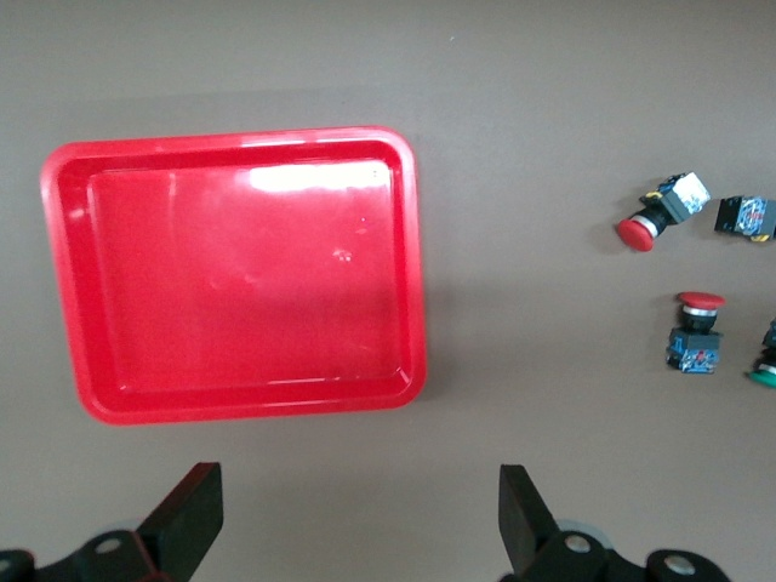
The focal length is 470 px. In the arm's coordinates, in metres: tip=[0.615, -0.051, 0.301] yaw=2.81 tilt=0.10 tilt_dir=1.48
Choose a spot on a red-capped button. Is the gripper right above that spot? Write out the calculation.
Red-capped button: pixel (634, 233)
Spot straight below the gripper: (374, 302)
Error right in the image: about 0.247 m
Error up in the image: about 0.065 m
Image right, in the arm's axes = (cos(yaw), sin(yaw)) = (cos(2.81), sin(2.81)) = (-0.946, 0.326)
Image up, in the arm's axes = (-sin(yaw), cos(yaw)) = (-0.326, -0.946)
Move = error right * image right + error up * image up = 0.247 * (-0.946, 0.326) + 0.065 * (-0.326, -0.946) = (-0.255, 0.019) m
Goal = tip + move = (0.615, -0.051) + (-0.255, 0.019) = (0.360, -0.032) m
Length of the move = sqrt((-0.255)^2 + 0.019^2) = 0.256 m
Lined up (within 0.02 m)? 0.256 >= 0.02, so no
